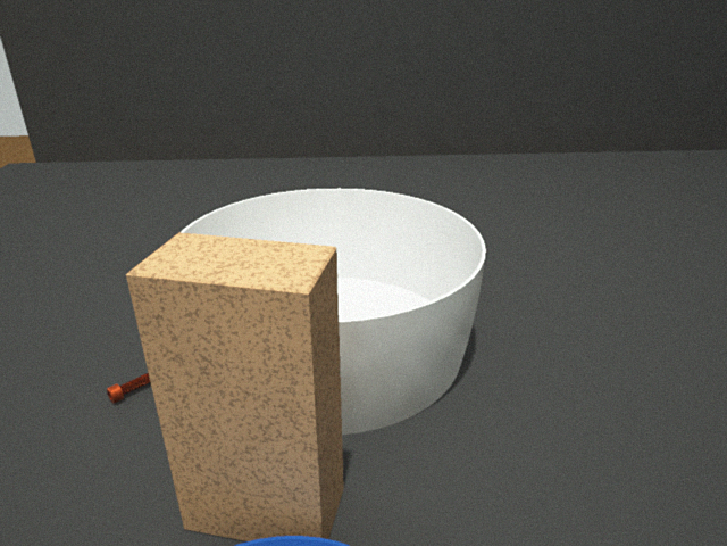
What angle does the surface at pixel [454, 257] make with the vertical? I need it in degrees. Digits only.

5

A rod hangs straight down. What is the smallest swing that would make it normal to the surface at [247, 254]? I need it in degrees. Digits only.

0

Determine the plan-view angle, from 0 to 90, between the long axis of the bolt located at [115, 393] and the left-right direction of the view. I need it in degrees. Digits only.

45

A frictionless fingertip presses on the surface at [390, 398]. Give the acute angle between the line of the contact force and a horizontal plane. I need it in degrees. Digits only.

8

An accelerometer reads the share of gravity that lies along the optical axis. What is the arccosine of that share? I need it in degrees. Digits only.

62

